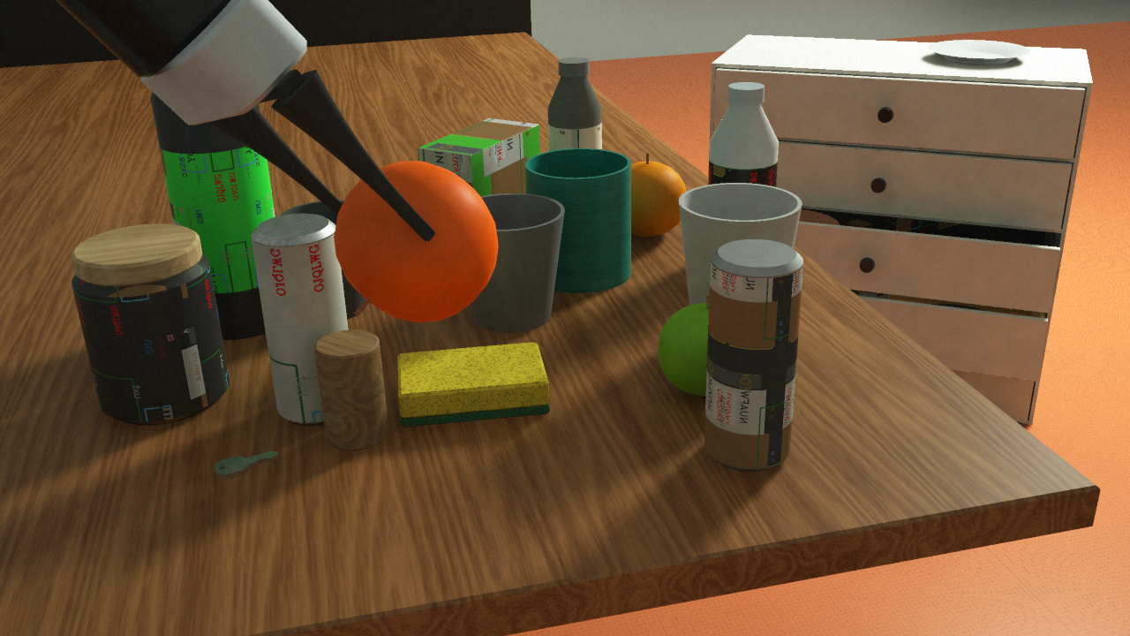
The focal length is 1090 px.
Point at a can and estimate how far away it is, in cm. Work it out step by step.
Location: (298, 306)
Edges: (290, 214), (319, 425)
Size in pixels = sqrt((319 - 290)^2 + (425 - 214)^2) = 213 px
Actual size ≈ 14.0 cm
Distance from the camera = focal length * actual size / size in pixels = 1090 * 14.0 / 213 = 71.6 cm
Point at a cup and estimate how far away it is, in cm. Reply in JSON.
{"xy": [521, 263], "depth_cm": 82.0}
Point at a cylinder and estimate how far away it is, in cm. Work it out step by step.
Location: (351, 389)
Edges: (345, 331), (359, 449)
Size in pixels = sqrt((359 - 345)^2 + (449 - 331)^2) = 119 px
Actual size ≈ 7.6 cm
Distance from the camera = focal length * actual size / size in pixels = 1090 * 7.6 / 119 = 69.6 cm
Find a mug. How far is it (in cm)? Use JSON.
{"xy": [588, 215], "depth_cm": 89.3}
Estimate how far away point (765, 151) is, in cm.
91.2
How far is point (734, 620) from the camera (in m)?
1.580
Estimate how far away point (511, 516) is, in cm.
62.8
